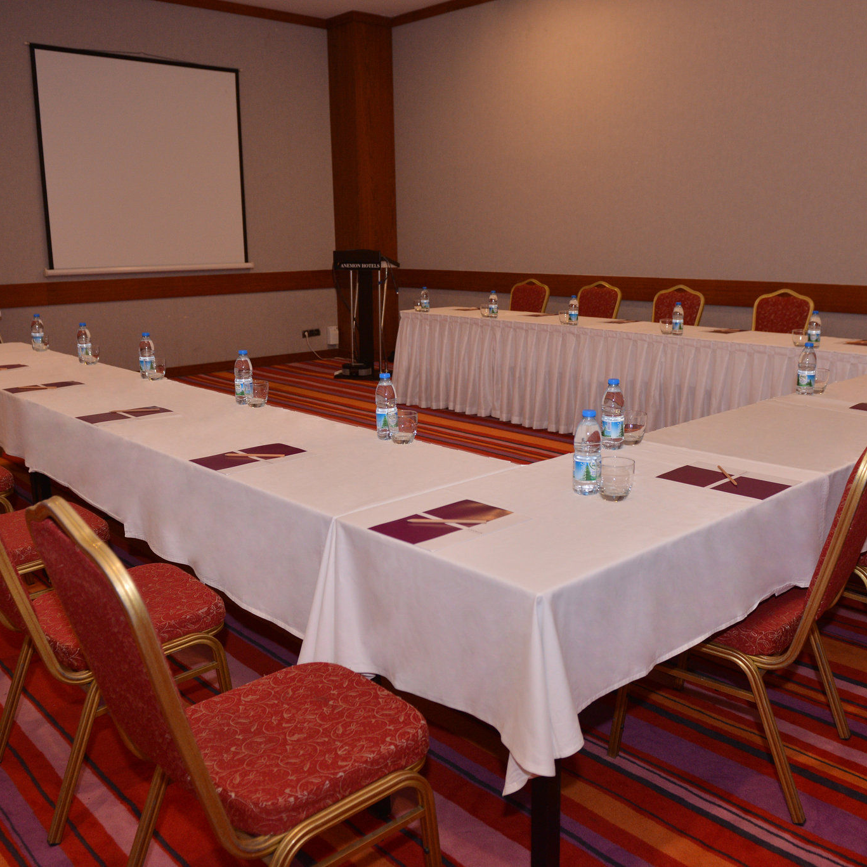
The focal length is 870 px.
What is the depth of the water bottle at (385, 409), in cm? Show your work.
Edge pixels: (385, 371), (387, 439)
Real size ≈ 21.1 cm
Size in the image = √((387 - 385)² + (439 - 371)²) = 68 px
Distance from the camera = focal length · real size / size in the image = 870 · 21.1 / 68 = 270.0 cm
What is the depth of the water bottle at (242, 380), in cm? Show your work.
Edge pixels: (242, 349), (244, 404)
Real size ≈ 20.6 cm
Size in the image = √((244 - 242)² + (404 - 349)²) = 55 px
Distance from the camera = focal length · real size / size in the image = 870 · 20.6 / 55 = 325.9 cm
